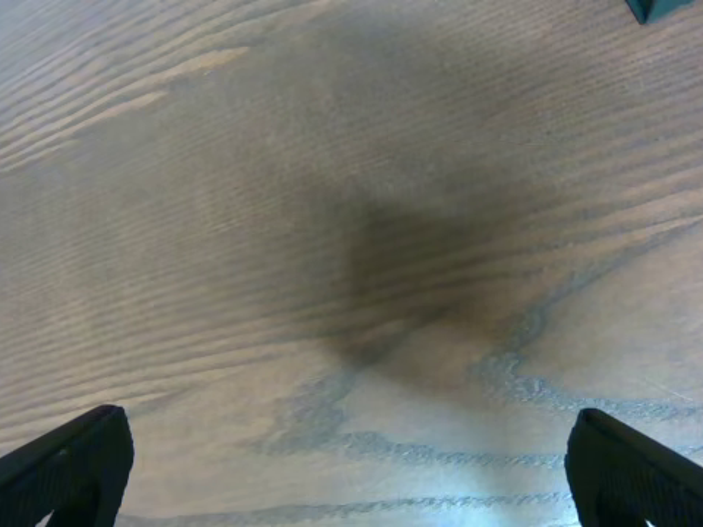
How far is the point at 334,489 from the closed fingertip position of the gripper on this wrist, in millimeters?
146

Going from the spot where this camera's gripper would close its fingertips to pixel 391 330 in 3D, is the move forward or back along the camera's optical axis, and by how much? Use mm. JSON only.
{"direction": "forward", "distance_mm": 131}

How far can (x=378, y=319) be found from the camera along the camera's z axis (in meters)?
0.228

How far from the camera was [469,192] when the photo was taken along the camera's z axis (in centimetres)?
22.6

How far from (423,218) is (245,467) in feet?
0.499

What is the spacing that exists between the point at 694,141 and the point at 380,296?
150mm

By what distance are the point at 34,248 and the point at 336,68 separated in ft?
0.744

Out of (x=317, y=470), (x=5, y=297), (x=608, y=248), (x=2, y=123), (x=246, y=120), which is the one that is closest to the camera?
(x=608, y=248)

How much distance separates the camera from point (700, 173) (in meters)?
0.198

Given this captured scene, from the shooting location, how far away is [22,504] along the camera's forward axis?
0.065m

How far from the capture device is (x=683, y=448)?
0.185 metres

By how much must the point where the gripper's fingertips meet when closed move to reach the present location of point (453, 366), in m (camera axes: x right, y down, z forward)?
(0.048, 0.013, 0.120)

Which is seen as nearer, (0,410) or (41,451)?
(41,451)

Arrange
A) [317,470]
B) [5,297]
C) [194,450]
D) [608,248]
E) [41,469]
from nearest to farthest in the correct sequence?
[41,469] < [608,248] < [317,470] < [194,450] < [5,297]

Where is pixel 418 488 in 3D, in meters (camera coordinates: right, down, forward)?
(0.030, 0.100, 0.211)

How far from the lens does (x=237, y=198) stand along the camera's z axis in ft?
0.869

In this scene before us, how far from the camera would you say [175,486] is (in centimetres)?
24.7

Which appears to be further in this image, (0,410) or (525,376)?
(0,410)

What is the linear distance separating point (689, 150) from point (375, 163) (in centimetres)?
13.7

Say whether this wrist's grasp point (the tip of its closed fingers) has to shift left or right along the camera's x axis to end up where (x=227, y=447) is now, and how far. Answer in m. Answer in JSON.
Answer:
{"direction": "left", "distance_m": 0.061}

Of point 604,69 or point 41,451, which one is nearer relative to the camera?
point 41,451

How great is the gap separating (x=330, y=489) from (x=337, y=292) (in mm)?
93

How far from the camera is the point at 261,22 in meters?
0.282

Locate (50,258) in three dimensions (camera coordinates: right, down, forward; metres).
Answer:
(-0.194, -0.003, 0.301)

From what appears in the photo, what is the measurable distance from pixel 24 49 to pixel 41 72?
0.032 metres

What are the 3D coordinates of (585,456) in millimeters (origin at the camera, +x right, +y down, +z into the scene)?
(44, 36, 89)

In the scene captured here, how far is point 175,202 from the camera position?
0.911ft
